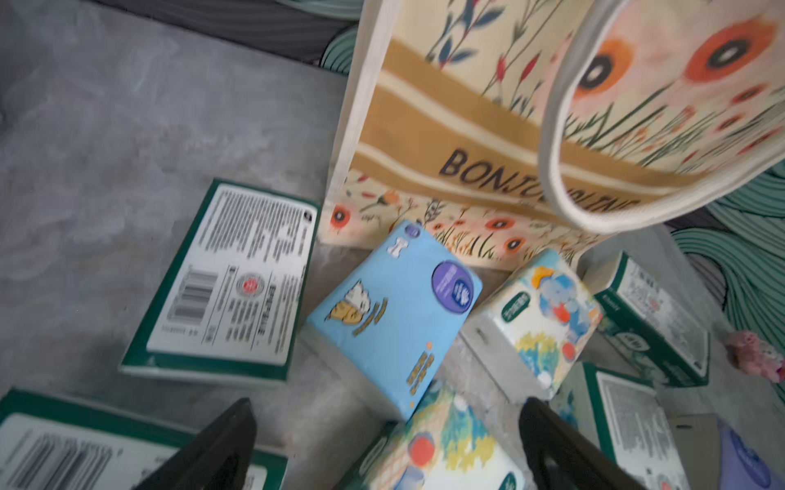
[INFO] the green-and-white pack seen at <219, 322> overall length (inches): 5.3
[INFO] nearer of the green-and-white pack seen at <219, 322> and the light blue pack seen at <382, 329>: green-and-white pack
[INFO] Euclidean the green-and-white pack seen at <219, 322>–the light blue pack seen at <382, 329> (inches): 4.3
